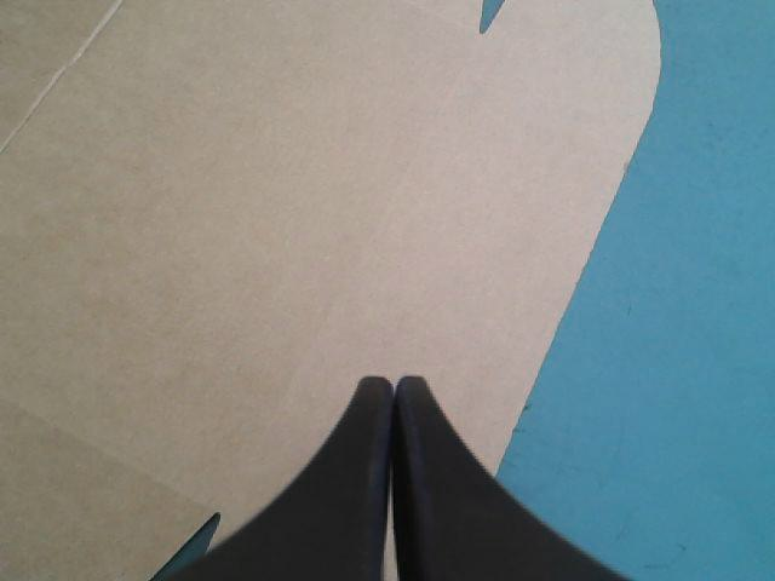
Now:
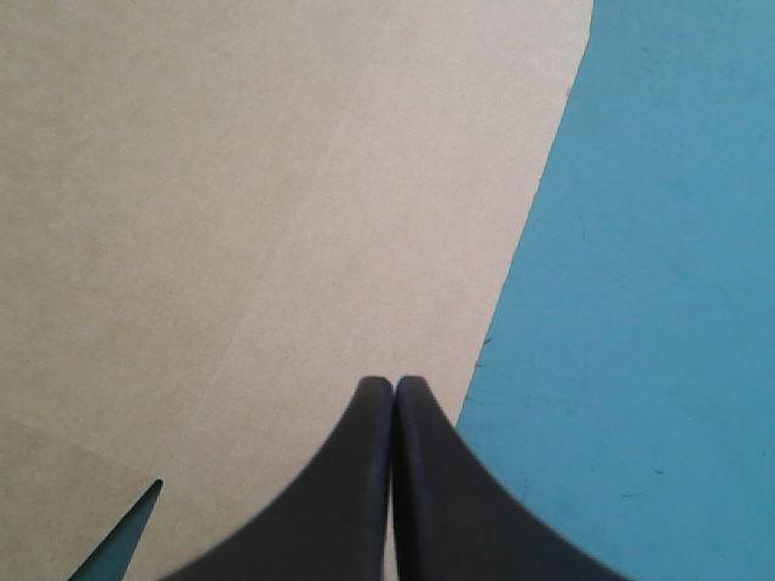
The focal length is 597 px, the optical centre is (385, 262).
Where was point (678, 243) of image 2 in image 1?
[722, 325]
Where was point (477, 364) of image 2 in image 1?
[515, 430]
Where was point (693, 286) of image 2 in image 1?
[733, 369]
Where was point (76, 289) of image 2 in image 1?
[153, 331]
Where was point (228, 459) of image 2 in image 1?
hidden
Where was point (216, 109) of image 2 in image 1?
[286, 165]
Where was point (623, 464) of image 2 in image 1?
[647, 540]
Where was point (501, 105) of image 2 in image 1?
[557, 175]
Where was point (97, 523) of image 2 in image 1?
[160, 549]
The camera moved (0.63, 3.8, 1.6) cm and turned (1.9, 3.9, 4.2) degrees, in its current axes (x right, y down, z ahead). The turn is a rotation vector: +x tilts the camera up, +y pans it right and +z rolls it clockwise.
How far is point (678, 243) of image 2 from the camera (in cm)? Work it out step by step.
In image 1: (722, 325)
Lens distortion: small
Without the rotation = (722, 325) rotated by (-1.9, -3.9, -4.2) degrees = (676, 320)
Parallax in y = 320 − 243 = 77 px
Pixels from centre = 320 − 262 = 58 px
Depth = (focal length × move down − pixels from centre × move ahead) ÷ parallax = (597 × 3.8 − 58 × 1.6) ÷ 77 = (2268.6 − 92.8) ÷ 77 = 2175.8 ÷ 77 = 28.3 cm
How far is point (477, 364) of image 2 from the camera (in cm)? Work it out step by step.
In image 1: (515, 430)
Lens distortion: small
Without the rotation = (515, 430) rotated by (-1.9, -3.9, -4.2) degrees = (487, 441)
Parallax in y = 441 − 364 = 77 px
Pixels from centre = 441 − 262 = 179 px
Depth = (focal length × move down − pixels from centre × move ahead) ÷ parallax = (597 × 3.8 − 179 × 1.6) ÷ 77 = (2268.6 − 286.4) ÷ 77 = 1982.2 ÷ 77 = 25.7 cm
